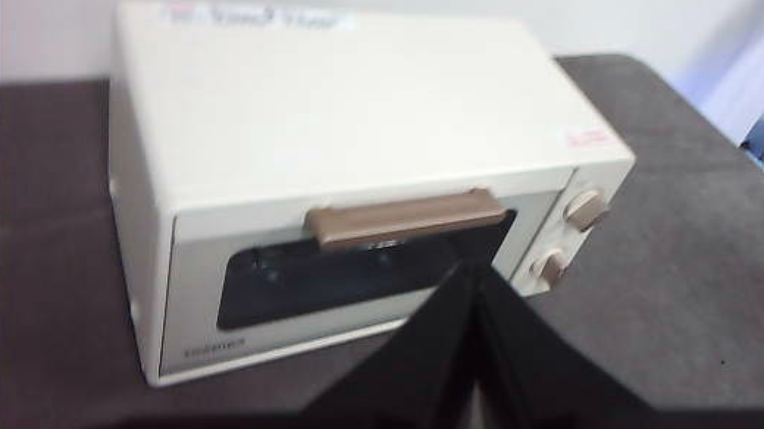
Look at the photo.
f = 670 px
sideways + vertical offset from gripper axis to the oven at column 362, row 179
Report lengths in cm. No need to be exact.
left by 7 cm, then down by 9 cm

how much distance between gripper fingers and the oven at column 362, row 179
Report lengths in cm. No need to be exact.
approx. 30 cm

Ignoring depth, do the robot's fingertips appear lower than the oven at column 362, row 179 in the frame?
yes

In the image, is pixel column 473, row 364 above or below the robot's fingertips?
below

